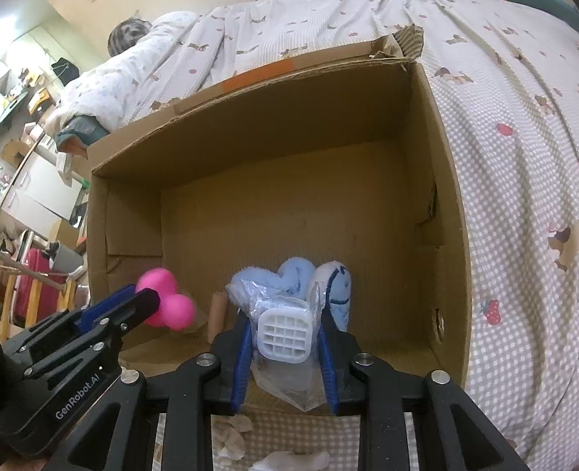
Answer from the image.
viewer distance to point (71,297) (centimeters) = 107
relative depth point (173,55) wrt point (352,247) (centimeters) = 40
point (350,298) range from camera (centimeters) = 18
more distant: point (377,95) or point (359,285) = point (359,285)
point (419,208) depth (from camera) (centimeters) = 18
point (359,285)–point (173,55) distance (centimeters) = 87
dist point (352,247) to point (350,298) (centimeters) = 4
